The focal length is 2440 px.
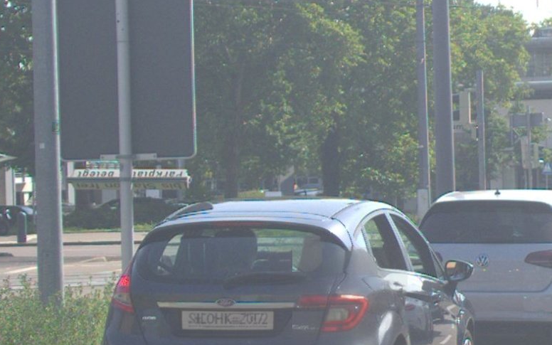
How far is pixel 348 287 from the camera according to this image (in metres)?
12.9

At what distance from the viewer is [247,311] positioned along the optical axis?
13.0 metres

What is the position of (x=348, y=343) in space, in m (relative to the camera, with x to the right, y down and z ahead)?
(0.39, 0.90, 12.88)

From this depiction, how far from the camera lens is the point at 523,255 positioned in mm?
19988

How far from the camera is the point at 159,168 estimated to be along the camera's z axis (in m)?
21.3

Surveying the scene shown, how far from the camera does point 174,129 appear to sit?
69.7 feet

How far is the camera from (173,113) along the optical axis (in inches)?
836

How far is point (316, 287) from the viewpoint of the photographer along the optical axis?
42.2 ft

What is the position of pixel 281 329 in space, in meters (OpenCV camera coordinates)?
(0.03, 0.84, 13.06)

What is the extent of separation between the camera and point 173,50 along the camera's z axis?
2125 cm

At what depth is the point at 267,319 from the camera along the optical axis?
42.7 ft
